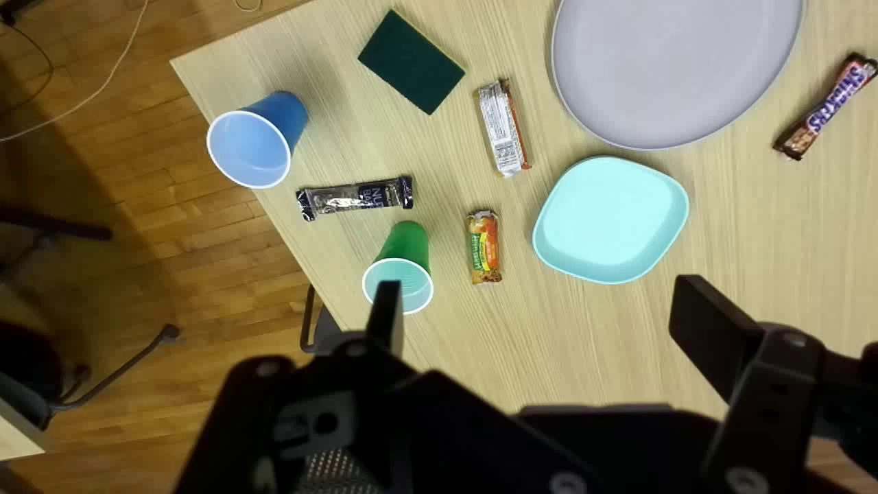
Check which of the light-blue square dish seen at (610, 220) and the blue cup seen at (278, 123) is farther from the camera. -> The light-blue square dish
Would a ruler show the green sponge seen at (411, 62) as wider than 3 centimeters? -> Yep
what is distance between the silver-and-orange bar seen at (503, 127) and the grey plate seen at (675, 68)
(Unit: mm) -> 209 millimeters
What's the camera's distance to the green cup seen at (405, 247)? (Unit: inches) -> 25.8 inches
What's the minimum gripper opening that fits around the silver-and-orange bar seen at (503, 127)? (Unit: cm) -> 4.5 centimeters
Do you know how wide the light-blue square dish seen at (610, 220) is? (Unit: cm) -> 18.3 centimeters
